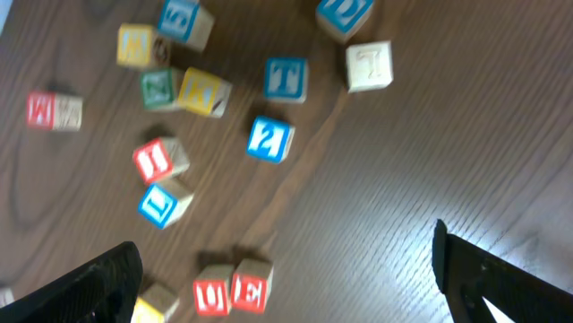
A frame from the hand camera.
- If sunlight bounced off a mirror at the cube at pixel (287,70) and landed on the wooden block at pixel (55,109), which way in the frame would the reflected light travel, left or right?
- Left
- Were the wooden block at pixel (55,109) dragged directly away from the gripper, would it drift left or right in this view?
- Left
